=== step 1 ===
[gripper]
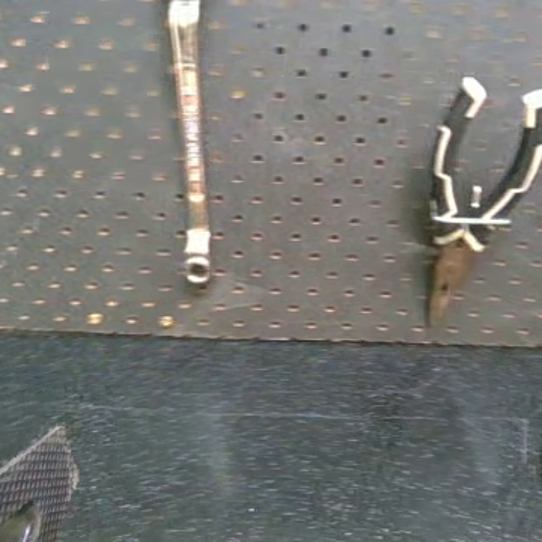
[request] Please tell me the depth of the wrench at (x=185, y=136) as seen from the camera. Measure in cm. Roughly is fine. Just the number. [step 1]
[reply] 30
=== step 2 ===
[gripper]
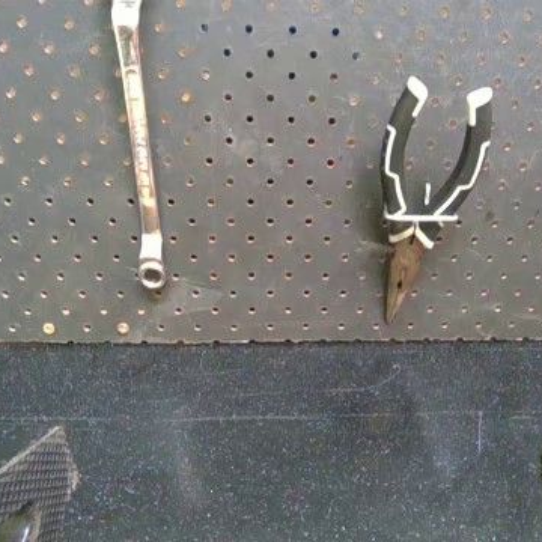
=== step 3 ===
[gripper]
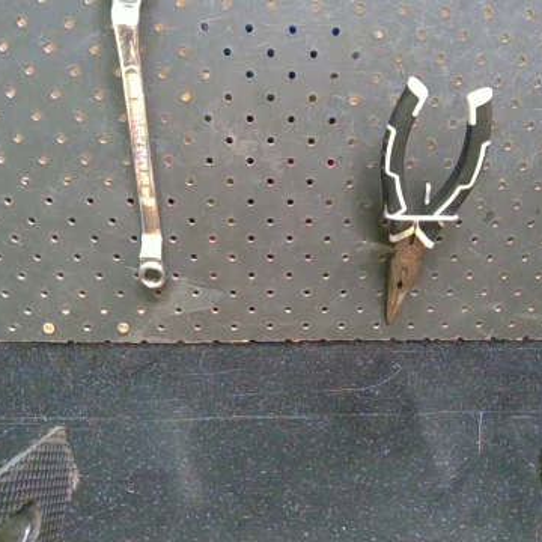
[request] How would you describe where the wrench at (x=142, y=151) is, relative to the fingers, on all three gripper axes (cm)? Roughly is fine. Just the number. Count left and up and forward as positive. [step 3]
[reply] 11, 1, 22
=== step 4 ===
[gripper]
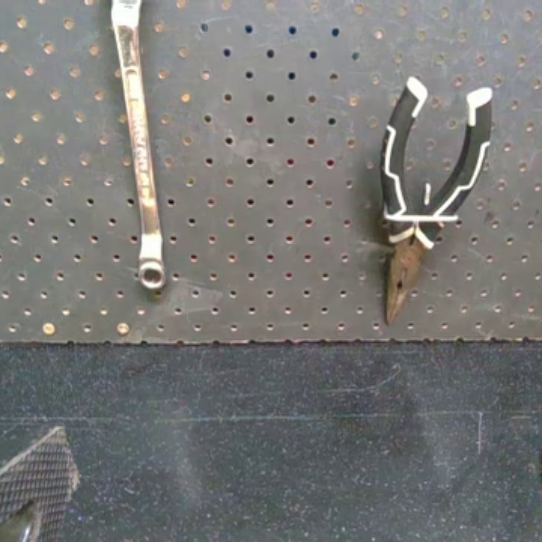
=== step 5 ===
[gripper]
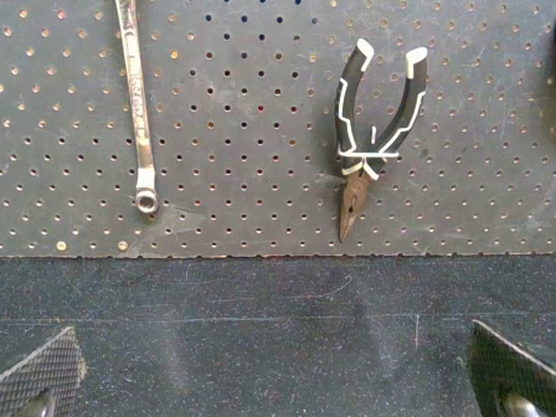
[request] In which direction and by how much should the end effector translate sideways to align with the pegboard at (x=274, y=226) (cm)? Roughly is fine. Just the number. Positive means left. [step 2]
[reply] 3
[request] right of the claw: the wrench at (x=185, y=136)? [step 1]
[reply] no
